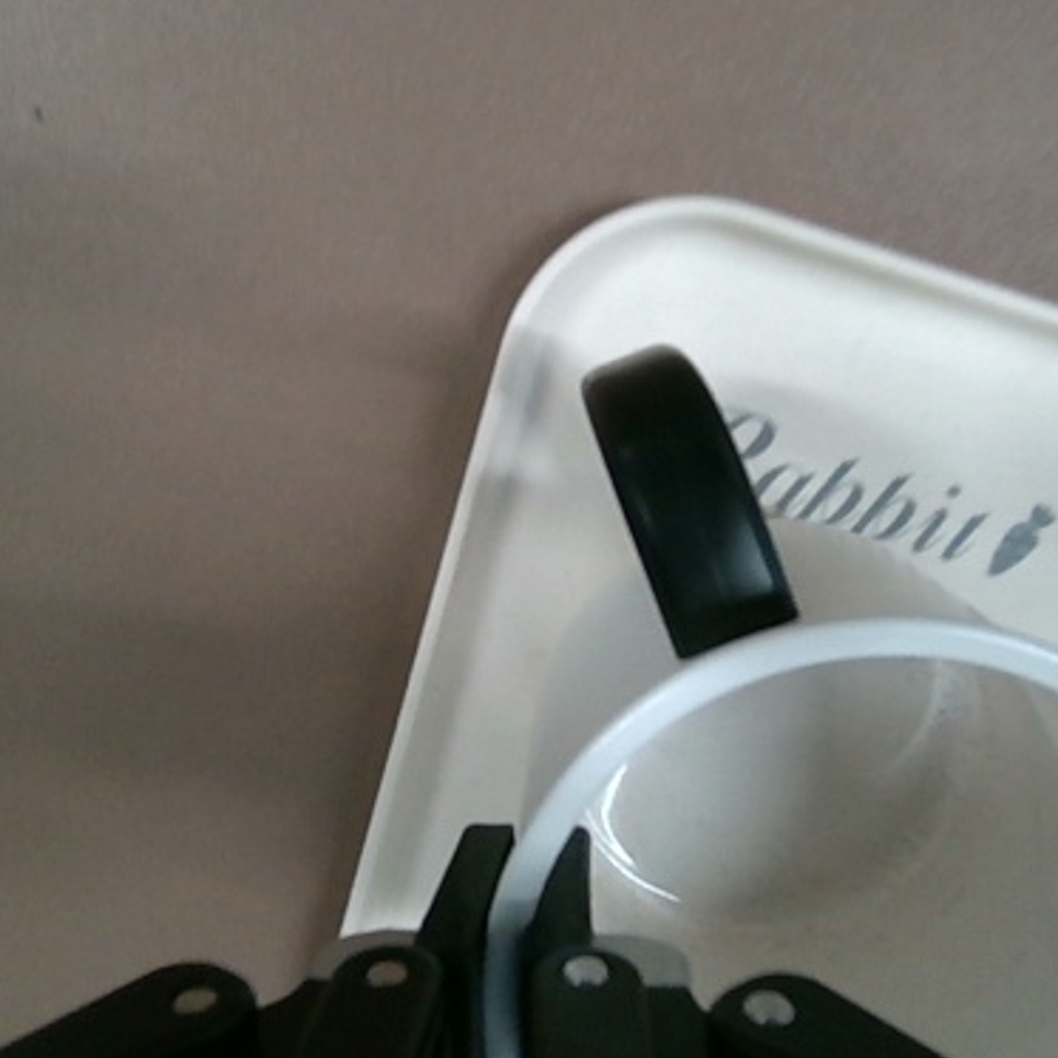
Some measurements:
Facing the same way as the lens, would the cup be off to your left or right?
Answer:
Right
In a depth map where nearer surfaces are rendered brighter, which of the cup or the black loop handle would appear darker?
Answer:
The cup
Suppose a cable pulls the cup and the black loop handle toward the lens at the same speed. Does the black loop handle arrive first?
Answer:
Yes
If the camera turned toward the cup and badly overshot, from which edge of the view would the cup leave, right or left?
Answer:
Left
